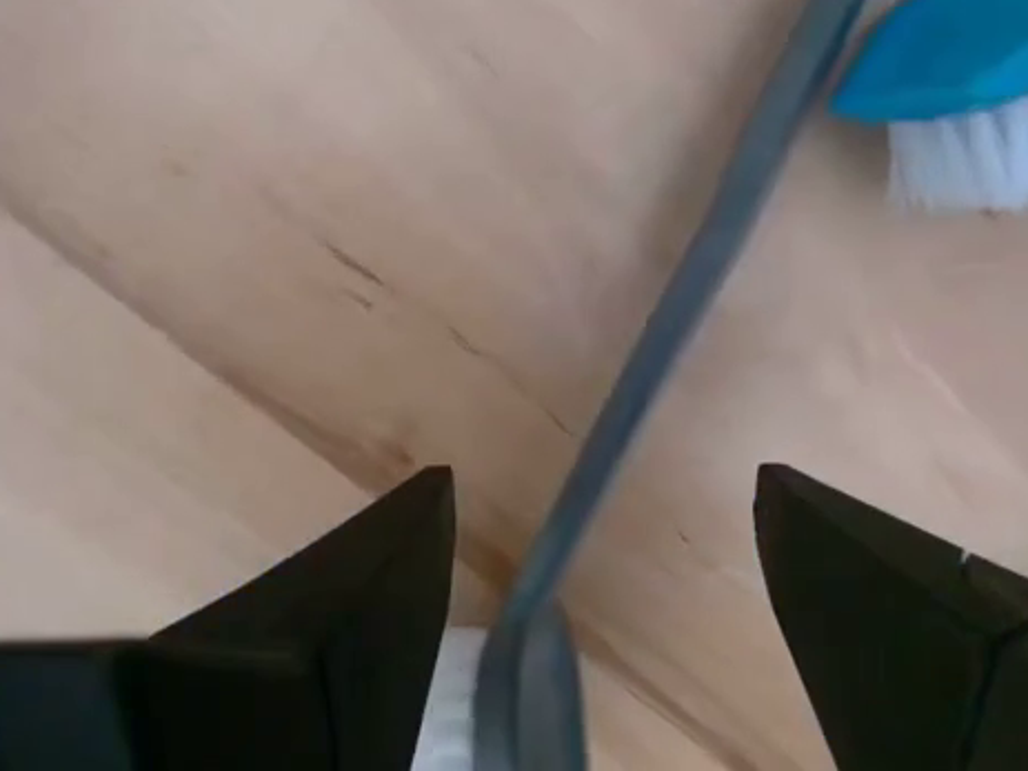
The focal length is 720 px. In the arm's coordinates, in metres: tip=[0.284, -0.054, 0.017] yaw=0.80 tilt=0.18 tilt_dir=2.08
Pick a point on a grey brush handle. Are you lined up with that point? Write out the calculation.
Grey brush handle: pixel (793, 85)
Spot straight below the gripper: (590, 448)
Error right in the picture ≈ 0.035 m
Error up in the picture ≈ 0.066 m
Picture right, in the arm's axes = (cos(yaw), sin(yaw)) = (cos(0.80), sin(0.80)) = (0.697, 0.717)
Picture up, in the arm's axes = (-sin(yaw), cos(yaw)) = (-0.717, 0.697)
Move = error right * picture right + error up * picture up = 0.035 * (0.697, 0.717) + 0.066 * (-0.717, 0.697) = (-0.023, 0.071) m
New position = tip + move = (0.284, -0.054) + (-0.023, 0.071) = (0.261, 0.017) m
Length of the move = sqrt((-0.023)^2 + 0.071^2) = 0.075 m
Lined up (within 0.02 m)? 0.075 >= 0.02, so no
